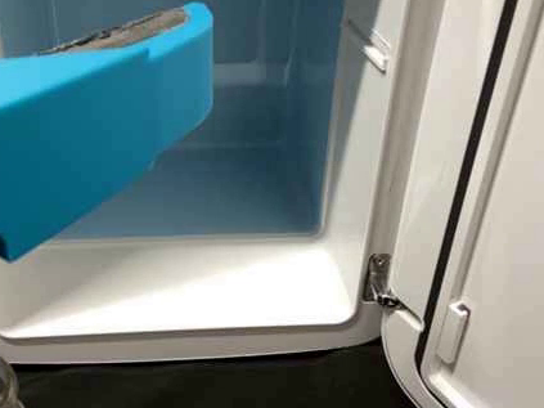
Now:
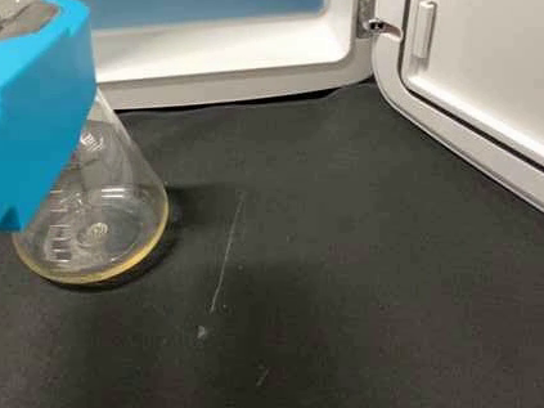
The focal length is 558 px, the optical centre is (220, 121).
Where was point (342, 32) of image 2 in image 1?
[343, 284]
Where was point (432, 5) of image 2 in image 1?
[465, 312]
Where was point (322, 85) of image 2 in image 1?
[316, 346]
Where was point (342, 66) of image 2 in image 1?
[344, 328]
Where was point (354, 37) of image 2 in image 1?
[360, 298]
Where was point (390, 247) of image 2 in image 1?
out of view
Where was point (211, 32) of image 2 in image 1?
[185, 254]
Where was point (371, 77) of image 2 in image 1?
[378, 344]
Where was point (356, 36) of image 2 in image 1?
[364, 298]
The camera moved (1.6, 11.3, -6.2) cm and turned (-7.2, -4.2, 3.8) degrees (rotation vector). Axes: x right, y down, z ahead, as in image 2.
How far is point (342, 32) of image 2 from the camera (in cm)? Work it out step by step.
Match in image 1: (343, 284)
Lens distortion: small
With the camera's turn undone = (343, 284) rotated by (7.2, 4.2, -3.8) degrees = (391, 203)
Shift in y = 203 - 32 = 171 px
Pixels from centre = 203 - 121 = 82 px
Depth = (focal length · move down - pixels from centre · move ahead) / shift = (558 · 11.3 - 82 · (-6.2)) / 171 = (6305.4 - (-508.4)) / 171 = 6813.8 / 171 = 39.8 cm
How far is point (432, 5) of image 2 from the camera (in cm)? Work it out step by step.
Match in image 1: (465, 312)
Lens distortion: small
With the camera's turn undone = (465, 312) rotated by (7.2, 4.2, -3.8) degrees = (516, 224)
Shift in y = 224 - 5 = 219 px
Pixels from centre = 224 - 121 = 103 px
Depth = (focal length · move down - pixels from centre · move ahead) / shift = (558 · 11.3 - 103 · (-6.2)) / 219 = (6305.4 - (-638.6)) / 219 = 6944 / 219 = 31.7 cm
